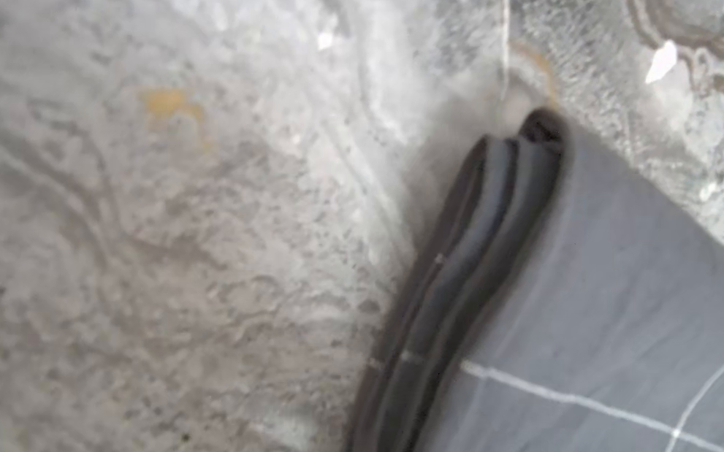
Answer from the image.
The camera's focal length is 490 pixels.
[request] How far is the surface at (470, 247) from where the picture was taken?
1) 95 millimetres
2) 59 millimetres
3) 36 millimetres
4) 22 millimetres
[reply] 1
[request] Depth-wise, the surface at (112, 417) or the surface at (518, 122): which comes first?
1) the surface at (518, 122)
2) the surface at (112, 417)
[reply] 2
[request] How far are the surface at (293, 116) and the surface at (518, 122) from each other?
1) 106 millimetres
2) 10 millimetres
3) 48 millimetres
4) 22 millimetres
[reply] 3
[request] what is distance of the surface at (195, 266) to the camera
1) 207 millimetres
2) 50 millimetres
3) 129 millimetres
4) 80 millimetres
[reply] 4
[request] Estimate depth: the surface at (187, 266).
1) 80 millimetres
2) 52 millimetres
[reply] 1
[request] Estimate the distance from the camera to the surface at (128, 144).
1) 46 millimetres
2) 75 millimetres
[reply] 2
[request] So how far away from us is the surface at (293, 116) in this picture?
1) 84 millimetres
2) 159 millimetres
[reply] 1
